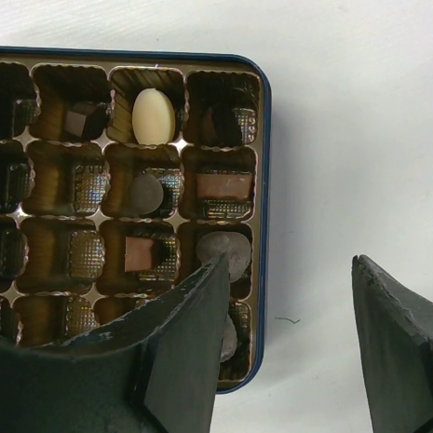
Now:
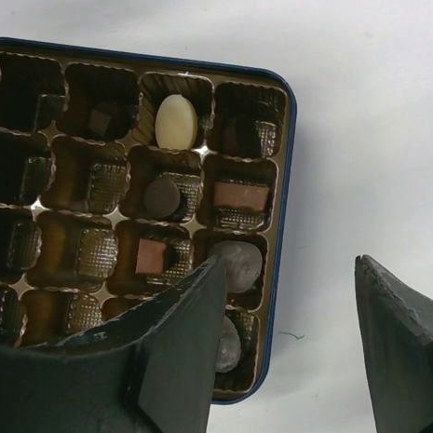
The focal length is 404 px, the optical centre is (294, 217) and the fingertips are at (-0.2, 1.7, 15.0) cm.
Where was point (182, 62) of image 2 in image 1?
[150, 55]
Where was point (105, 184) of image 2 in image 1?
[88, 185]
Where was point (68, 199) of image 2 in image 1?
[53, 204]
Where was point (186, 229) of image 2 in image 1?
[170, 224]
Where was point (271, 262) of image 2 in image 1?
[257, 250]
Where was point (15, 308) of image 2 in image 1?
[9, 316]
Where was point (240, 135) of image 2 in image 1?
[218, 124]
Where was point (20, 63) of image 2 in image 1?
out of view
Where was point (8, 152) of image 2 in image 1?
out of view
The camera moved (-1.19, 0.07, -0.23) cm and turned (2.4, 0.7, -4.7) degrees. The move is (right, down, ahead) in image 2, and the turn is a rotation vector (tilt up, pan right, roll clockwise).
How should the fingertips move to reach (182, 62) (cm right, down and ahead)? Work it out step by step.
In image 1: (150, 55)
Lens distortion: small, but the parallax is too slight for a reliable depth
Estimated depth ≈ 22.6 cm
Right of the camera = (x − centre x) × depth / focal length = (182 − 294) × 22.6 / 404 = -6.3 cm
Down from the camera = (y − centre y) × depth / focal length = (62 − 217) × 22.6 / 404 = -8.7 cm
Offset = (right, down, depth) − fingertips = (-6.3, -8.7, 22.6) − (-0.2, 1.7, 15.0) = (-6.1, -10.4, 7.6) cm
Between the fingers? no
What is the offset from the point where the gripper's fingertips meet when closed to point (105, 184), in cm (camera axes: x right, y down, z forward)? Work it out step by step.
In image 1: (88, 185)
Lens distortion: small
Corrected for the turn = (88, 185) rotated by (-2.4, -0.7, 4.7) degrees = (85, 185)
Parallax in x = 85 − 105 = -20 px
Pixels from centre = 85 − 294 = -209 px
Depth = (focal length × move right − pixels from centre × move ahead) / parallax = (404 × (-1.19) − (-209) × (-0.23)) / (-20) = (-480.76 − 48.07) / (-20) = -528.83 / (-20) = 26.4 cm
Right of the camera = (x − centre x) × depth / focal length = (105 − 294) × 26.4 / 404 = -12.4 cm
Down from the camera = (y − centre y) × depth / focal length = (184 − 217) × 26.4 / 404 = -2.2 cm
Offset = (right, down, depth) − fingertips = (-12.4, -2.2, 26.4) − (-0.2, 1.7, 15.0) = (-12.2, -3.9, 11.4) cm
Between the fingers? no
